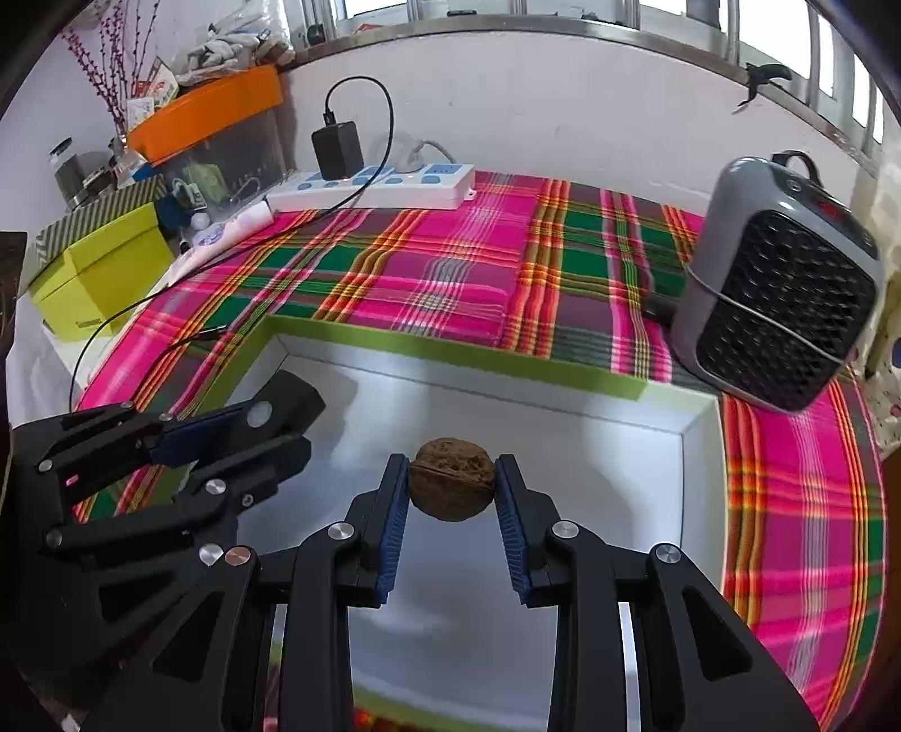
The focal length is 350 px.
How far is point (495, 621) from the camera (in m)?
0.110
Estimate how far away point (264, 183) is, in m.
0.433
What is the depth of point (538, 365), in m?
0.144
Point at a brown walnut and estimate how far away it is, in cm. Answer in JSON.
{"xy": [452, 479], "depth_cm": 10.4}
